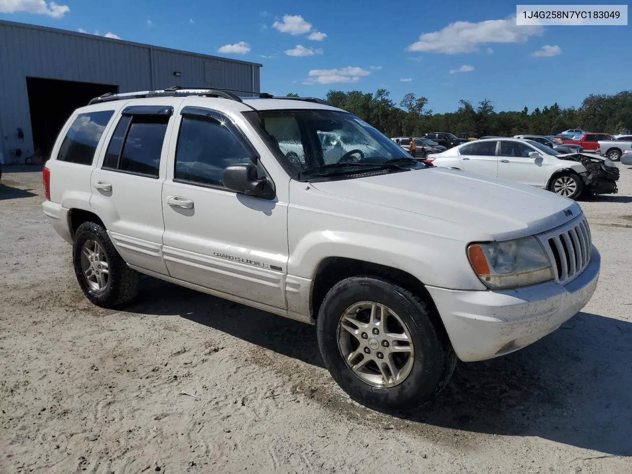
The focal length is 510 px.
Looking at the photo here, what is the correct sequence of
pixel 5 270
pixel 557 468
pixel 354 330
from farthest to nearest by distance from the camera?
pixel 5 270, pixel 354 330, pixel 557 468

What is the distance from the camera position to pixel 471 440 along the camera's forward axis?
2785mm

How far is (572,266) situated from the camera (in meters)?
3.03

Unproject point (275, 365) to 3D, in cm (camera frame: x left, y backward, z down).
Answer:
(29, -367, 92)

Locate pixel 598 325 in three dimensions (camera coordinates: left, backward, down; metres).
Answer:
(-2.38, -4.32, 0.75)

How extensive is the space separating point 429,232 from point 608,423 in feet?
5.03

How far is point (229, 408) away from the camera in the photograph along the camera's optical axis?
3.09 meters

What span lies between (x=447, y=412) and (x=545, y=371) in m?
0.94

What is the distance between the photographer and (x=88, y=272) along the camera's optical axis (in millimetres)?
4887

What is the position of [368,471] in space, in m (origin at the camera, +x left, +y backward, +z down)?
(-0.26, -2.53, 1.16)

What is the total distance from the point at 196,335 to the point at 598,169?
11424 mm

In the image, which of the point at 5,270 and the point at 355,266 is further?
the point at 5,270

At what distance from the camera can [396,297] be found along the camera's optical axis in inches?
110

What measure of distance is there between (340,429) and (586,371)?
1.86 meters

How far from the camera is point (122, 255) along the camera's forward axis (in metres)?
4.43

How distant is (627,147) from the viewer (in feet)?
92.2

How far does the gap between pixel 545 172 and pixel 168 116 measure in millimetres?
10843

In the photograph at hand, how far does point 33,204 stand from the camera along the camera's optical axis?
36.4 ft

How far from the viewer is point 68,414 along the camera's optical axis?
3.01 m

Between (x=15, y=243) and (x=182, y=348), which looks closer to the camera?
(x=182, y=348)

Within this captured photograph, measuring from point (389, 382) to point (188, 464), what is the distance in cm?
118

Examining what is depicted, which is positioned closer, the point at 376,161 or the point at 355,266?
the point at 355,266

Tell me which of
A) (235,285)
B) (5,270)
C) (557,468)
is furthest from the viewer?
(5,270)
